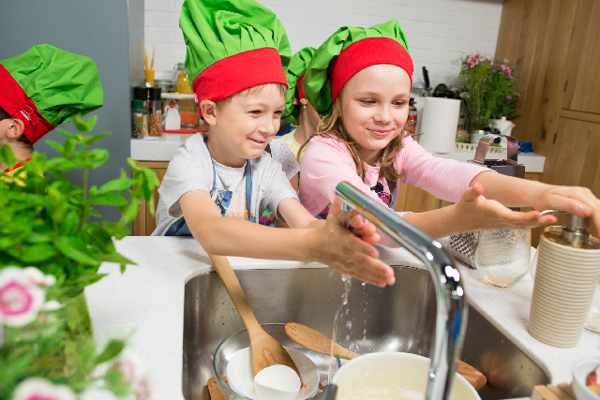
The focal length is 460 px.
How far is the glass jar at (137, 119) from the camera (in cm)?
214.5
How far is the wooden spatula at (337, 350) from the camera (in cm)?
81.8
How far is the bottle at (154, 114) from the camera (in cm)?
231.6
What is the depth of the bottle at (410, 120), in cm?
264.2
